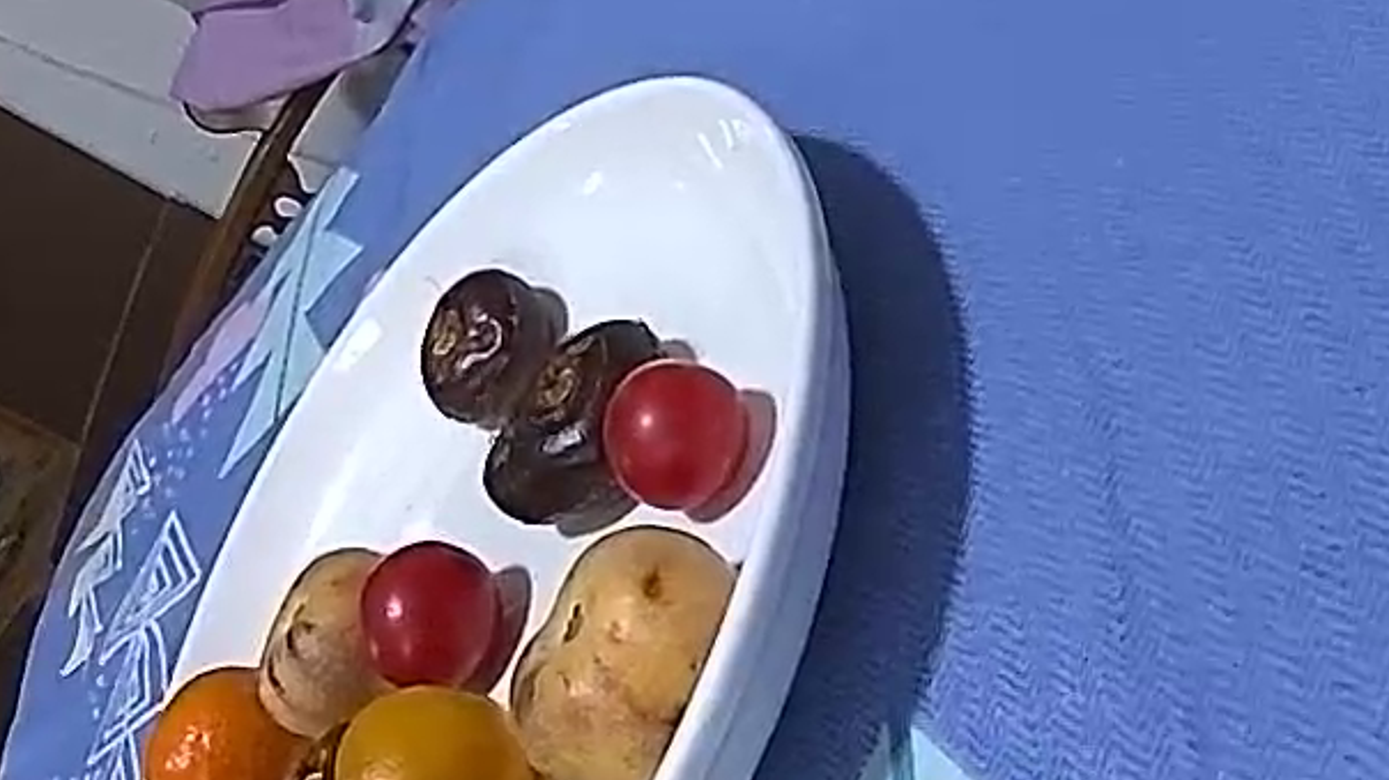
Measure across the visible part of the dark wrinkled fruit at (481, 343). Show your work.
True span ≈ 3.8 cm
Opposite edges: (439, 407), (523, 283)
Apparent span = √((523 − 439)² + (407 − 283)²) = 150 px
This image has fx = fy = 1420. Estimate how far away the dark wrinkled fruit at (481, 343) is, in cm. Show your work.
Depth = focal length × true span / apparent span = 1420 × 3.8 / 150 = 36.0 cm
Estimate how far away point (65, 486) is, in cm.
125.1
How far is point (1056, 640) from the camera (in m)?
0.20
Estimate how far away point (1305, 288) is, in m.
0.18
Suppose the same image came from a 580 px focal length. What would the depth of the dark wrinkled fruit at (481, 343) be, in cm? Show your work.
Depth = focal length × true span / apparent span = 580 × 3.8 / 150 = 14.7 cm
